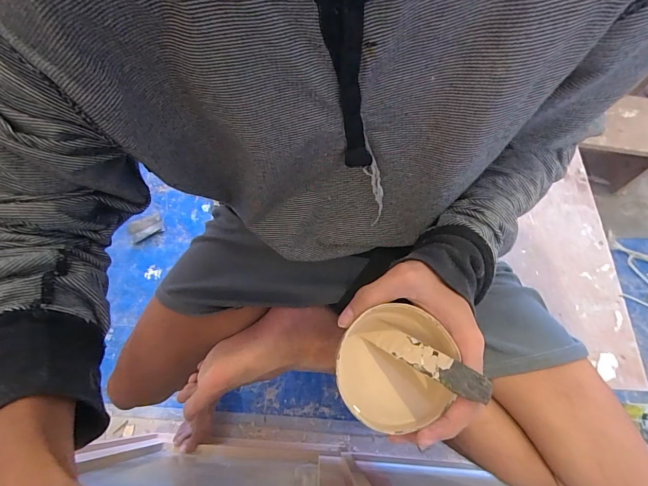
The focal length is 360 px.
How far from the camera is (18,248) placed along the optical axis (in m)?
0.272

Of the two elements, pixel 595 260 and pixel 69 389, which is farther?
pixel 595 260

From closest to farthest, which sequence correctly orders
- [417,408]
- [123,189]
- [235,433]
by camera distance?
[417,408], [123,189], [235,433]

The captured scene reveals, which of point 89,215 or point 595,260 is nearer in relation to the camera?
point 89,215

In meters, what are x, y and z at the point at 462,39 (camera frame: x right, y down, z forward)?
(0.089, -0.131, 0.231)

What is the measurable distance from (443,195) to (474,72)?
0.107 metres

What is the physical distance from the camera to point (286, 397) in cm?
104.9

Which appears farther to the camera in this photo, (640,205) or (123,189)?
(640,205)

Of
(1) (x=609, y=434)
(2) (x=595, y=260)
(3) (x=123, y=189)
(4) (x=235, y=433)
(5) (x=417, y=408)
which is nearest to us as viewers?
(5) (x=417, y=408)

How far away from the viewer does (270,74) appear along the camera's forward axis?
251mm

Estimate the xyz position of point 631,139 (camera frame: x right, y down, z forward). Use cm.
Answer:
(97.0, -32.6, 113.7)

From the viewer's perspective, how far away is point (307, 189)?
37.9cm

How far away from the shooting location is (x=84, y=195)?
291 mm

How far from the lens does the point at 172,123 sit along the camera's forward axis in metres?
0.302

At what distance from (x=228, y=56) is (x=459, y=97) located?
16.3cm

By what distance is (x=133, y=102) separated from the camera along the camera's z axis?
0.264m

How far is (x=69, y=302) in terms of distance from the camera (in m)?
0.271

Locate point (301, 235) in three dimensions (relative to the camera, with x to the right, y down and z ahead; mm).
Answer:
(-26, -9, 410)

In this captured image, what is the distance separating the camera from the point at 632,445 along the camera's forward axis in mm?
374

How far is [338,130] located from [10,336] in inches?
10.59

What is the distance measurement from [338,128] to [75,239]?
0.773 ft

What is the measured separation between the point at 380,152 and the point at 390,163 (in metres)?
0.015

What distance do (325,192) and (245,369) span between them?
0.842 ft
